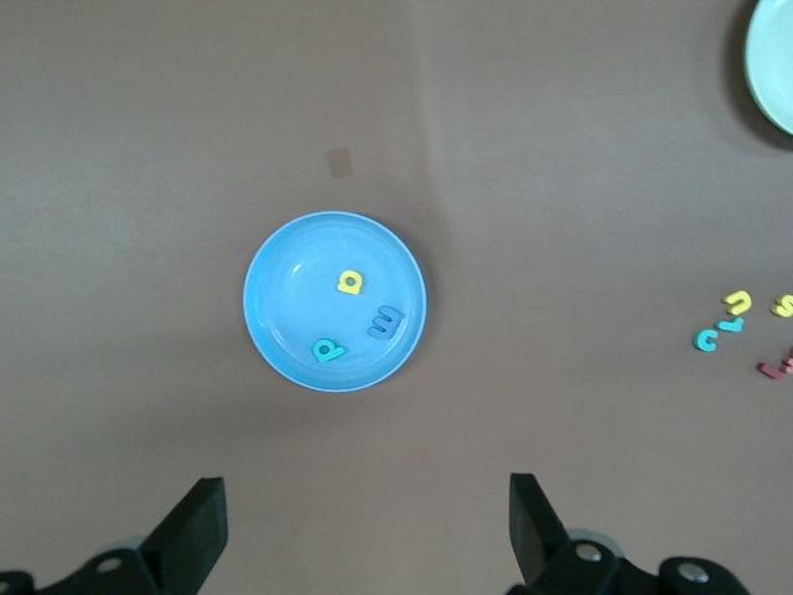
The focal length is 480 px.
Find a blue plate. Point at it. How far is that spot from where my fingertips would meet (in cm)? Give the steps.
Where the fingertips would meet: at (370, 484), depth ≈ 16.4 cm
Blue plate: at (335, 296), depth ≈ 53.9 cm
Ahead = object depth − fingertip depth = 53.9 − 16.4 = 37.5 cm
Right of the fingertips ≈ -6.3 cm
Down from the fingertips ≈ -6.9 cm
Total distance = √(ahead² + right² + down²) = √(37.5² + (-6.3)² + (-6.9)²) = 38.6 cm
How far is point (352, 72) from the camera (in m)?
0.51
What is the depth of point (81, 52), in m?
0.51
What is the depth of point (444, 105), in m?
0.51
